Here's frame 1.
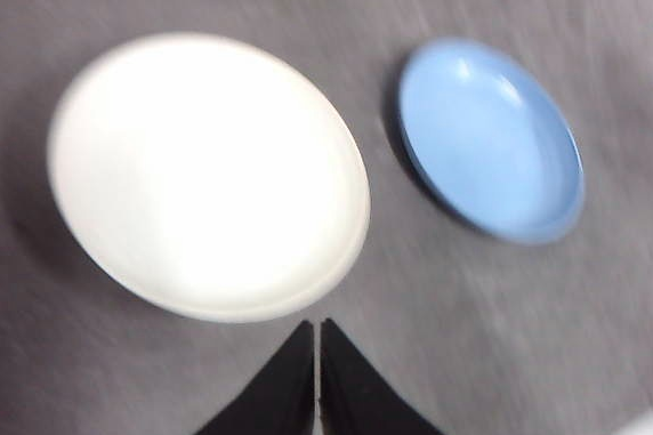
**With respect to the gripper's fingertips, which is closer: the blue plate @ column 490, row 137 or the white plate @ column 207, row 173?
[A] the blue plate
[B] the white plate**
B

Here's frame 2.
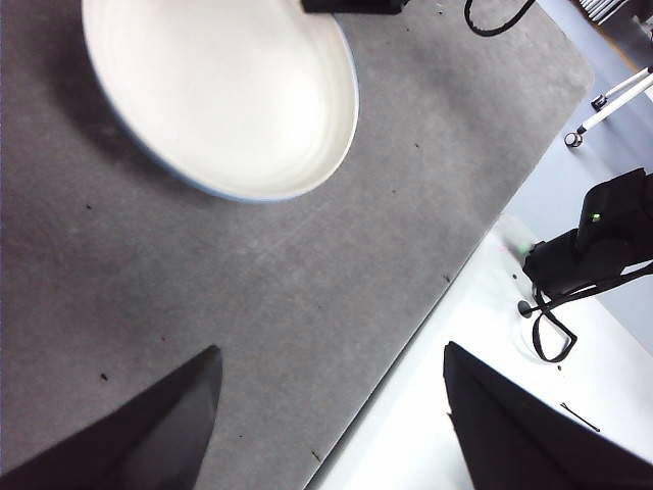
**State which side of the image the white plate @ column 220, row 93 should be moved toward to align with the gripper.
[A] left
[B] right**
B

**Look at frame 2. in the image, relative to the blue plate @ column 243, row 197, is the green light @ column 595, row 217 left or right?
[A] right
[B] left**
A

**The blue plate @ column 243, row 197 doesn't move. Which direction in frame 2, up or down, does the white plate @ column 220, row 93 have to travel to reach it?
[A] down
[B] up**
A

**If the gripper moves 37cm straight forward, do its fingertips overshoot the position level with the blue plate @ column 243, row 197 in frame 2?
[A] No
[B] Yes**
B

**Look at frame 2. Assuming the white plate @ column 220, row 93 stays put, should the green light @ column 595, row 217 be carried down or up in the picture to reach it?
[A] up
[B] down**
A

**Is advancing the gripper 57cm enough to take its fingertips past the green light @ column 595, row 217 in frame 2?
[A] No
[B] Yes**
B

